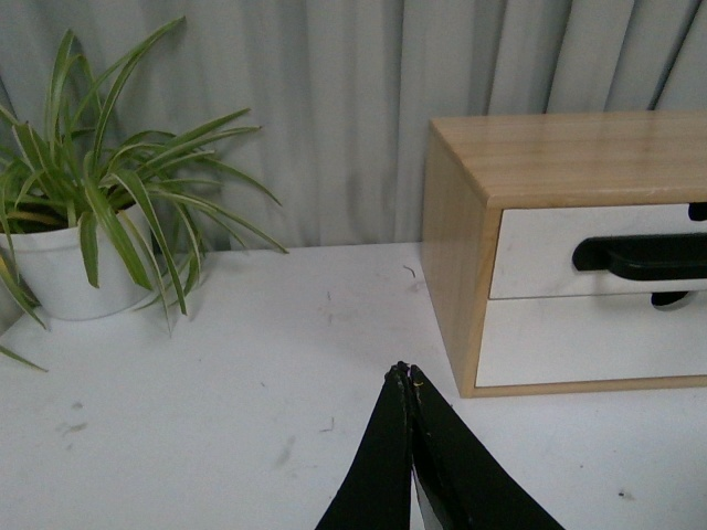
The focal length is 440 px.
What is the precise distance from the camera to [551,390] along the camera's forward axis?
423 mm

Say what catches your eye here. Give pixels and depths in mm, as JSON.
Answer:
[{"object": "white pot", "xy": [55, 271], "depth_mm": 499}]

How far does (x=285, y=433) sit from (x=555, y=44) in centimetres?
54.7

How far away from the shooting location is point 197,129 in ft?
1.900

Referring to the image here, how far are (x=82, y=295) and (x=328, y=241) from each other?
0.344 metres

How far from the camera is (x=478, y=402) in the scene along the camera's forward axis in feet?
1.389

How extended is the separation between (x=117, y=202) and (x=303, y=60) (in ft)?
0.946

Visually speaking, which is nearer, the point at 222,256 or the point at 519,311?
the point at 519,311

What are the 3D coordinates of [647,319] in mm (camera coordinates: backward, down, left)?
(-379, 42, -256)

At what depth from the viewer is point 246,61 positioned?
0.547 metres

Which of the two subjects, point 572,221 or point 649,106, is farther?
point 649,106

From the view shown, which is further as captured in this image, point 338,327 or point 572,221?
point 338,327

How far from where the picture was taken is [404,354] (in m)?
0.488

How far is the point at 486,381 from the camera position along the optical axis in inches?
16.22

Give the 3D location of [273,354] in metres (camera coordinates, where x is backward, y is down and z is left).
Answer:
(-0.494, 0.094, 0.090)

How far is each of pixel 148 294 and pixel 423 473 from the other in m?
0.587

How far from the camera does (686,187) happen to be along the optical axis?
0.318m

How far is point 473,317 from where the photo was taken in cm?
37.0
